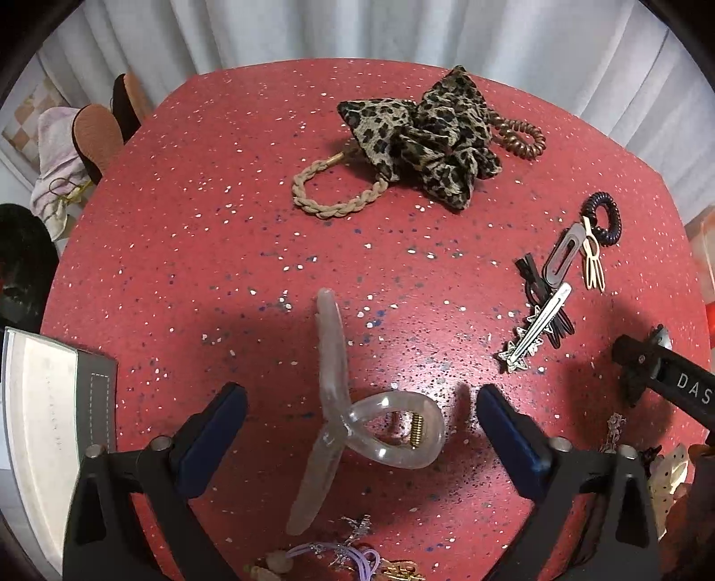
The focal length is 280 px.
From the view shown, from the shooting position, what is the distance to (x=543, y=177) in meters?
0.165

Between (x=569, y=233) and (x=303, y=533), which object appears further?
(x=569, y=233)

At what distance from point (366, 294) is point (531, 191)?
146 millimetres

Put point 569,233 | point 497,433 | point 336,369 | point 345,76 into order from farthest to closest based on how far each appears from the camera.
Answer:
point 345,76, point 569,233, point 336,369, point 497,433

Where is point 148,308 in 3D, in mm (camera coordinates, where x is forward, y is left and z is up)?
(133, 131, -1)

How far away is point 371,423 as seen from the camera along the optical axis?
0.116m

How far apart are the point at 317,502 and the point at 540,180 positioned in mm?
252

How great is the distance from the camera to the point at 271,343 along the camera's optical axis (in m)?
0.128

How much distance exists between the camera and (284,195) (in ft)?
0.509

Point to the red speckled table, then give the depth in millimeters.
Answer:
(201,250), 144 millimeters

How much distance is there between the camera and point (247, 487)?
0.346ft

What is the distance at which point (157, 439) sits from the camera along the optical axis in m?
0.062

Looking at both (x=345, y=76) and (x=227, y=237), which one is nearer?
(x=227, y=237)

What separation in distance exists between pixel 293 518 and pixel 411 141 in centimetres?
19.5

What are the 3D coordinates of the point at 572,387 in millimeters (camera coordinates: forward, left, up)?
(118, -121, -46)

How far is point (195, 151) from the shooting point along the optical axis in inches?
6.87

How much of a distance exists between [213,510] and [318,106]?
29.3 centimetres

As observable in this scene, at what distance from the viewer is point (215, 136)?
179 mm
